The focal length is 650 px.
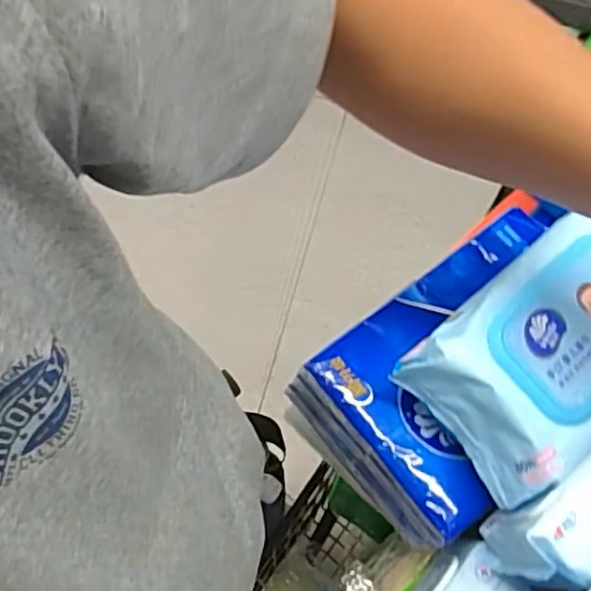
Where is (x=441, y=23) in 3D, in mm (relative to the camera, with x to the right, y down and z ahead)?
(62, -114, 286)

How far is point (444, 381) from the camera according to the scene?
37.3 cm

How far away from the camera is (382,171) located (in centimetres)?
158.2

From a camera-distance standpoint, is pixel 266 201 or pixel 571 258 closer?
pixel 571 258

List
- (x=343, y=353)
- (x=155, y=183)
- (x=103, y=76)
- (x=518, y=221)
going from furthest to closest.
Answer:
(x=518, y=221)
(x=343, y=353)
(x=155, y=183)
(x=103, y=76)

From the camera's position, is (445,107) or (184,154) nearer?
(184,154)

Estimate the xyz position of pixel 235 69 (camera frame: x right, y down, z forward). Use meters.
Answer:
(-0.022, -0.081, 0.243)

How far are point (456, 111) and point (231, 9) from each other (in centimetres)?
11.7

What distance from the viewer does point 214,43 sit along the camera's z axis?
0.229 m

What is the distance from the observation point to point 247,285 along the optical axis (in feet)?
5.014

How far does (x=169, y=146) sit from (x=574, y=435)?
27.1cm

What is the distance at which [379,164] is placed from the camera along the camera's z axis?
5.188 feet

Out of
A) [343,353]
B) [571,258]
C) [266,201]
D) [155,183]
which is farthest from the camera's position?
[266,201]

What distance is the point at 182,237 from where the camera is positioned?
1.521 m

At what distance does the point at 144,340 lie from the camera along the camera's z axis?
0.876ft

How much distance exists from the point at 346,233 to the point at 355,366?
3.886 feet

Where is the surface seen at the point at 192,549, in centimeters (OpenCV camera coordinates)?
(-5.5, 13.5, 33.2)

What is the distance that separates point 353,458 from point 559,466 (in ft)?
0.487

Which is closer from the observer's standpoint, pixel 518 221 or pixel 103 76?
pixel 103 76

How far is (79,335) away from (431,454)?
26.1 centimetres

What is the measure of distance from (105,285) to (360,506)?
27.44 inches

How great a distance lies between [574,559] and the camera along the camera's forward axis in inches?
13.19

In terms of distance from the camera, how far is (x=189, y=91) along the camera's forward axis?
227mm
